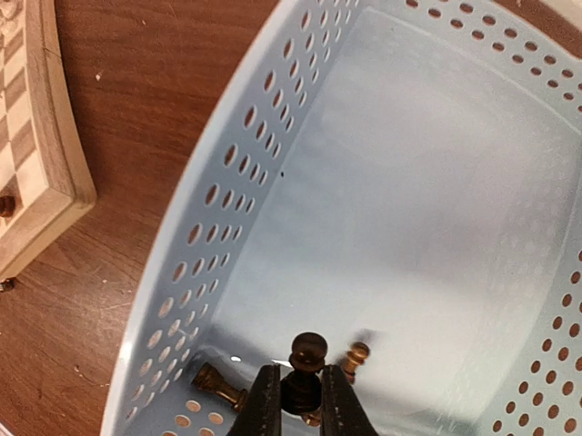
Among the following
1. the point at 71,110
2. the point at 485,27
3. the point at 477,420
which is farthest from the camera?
the point at 71,110

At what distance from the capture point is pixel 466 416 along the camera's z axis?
15.4 cm

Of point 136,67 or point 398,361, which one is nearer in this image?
point 398,361

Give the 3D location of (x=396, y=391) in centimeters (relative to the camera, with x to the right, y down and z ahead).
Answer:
(6.2, 10.7, 16.0)

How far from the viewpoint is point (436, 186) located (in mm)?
161

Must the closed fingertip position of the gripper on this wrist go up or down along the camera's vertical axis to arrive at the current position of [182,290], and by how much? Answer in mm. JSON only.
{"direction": "up", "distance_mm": 26}

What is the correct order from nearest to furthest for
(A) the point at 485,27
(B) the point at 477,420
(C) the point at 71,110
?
(A) the point at 485,27 < (B) the point at 477,420 < (C) the point at 71,110

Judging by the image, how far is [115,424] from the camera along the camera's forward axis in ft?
0.298

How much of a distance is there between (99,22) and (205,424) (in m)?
0.304

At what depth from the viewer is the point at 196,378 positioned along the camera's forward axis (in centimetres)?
15.4

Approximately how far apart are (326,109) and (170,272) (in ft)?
0.399

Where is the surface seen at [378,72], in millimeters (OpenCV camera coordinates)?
(49, -85, 165)

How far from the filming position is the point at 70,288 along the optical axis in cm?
18.3

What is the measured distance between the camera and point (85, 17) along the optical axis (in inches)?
7.43

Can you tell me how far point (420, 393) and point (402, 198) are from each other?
4.78 inches

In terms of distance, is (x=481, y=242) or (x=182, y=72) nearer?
(x=481, y=242)

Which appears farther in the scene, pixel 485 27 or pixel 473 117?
pixel 473 117

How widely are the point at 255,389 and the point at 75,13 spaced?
0.323m

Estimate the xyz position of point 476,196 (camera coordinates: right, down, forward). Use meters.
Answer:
(0.105, -0.011, 0.159)

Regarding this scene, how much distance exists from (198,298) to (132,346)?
0.049m

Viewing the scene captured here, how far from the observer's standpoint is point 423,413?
158mm

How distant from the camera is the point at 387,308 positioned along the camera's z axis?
162 mm

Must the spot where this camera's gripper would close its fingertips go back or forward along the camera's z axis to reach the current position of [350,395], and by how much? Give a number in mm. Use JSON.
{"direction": "back", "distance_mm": 21}

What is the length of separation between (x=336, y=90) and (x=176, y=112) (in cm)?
9.9

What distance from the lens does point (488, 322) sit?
15.6 cm

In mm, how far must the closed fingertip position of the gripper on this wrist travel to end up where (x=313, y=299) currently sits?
75

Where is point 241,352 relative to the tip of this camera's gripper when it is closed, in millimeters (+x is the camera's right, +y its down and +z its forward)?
(-33, 26, 76)
